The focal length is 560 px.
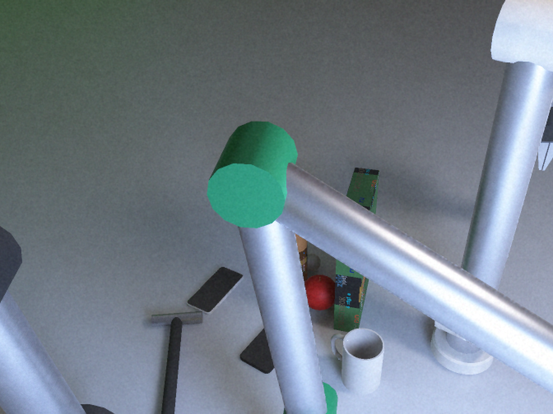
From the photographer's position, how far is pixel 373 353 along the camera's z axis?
1117 millimetres

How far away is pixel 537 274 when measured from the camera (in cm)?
133.7

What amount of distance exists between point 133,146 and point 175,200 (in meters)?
0.36

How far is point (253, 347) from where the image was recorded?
118.3 cm

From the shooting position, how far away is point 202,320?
1243 millimetres

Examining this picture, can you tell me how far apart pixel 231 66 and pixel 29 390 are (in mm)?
1875

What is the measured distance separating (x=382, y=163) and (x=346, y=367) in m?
0.84

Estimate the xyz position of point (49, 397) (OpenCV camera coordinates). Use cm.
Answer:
(-30.5, 25.7, 76.3)

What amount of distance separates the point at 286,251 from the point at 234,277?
2.475 feet

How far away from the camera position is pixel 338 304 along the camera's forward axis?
3.853 feet

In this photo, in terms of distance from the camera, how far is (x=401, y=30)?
2691mm

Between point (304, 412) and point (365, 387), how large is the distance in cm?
33.5

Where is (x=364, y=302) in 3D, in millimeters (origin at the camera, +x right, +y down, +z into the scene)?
(200, 219, 1284)

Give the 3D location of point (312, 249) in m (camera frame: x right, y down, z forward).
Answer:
(0.092, 0.109, 1.441)

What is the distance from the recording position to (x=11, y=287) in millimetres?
1369

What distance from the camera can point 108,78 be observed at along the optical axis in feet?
7.72

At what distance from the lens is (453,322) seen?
56.0 cm

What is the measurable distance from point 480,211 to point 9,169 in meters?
1.48
